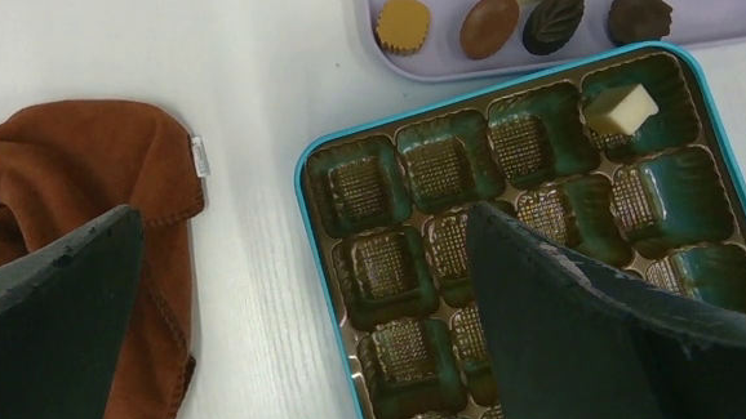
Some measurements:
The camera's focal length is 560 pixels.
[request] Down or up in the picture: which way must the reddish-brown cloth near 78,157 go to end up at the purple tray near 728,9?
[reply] up
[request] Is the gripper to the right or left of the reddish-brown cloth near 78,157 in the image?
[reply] right
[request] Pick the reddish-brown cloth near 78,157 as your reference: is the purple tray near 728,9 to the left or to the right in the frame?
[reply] right
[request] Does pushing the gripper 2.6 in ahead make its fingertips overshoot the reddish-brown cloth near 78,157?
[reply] no
